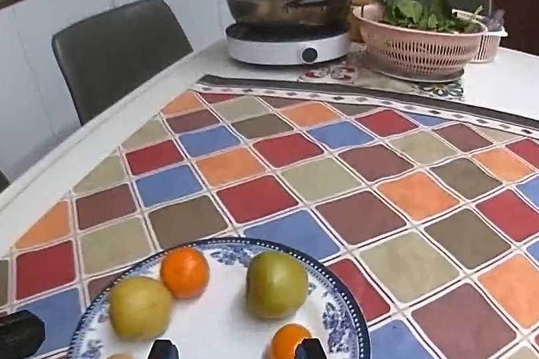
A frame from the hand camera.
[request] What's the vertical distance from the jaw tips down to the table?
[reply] The drop is 14.0 cm.
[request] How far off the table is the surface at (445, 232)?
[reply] It's 0.0 cm up.
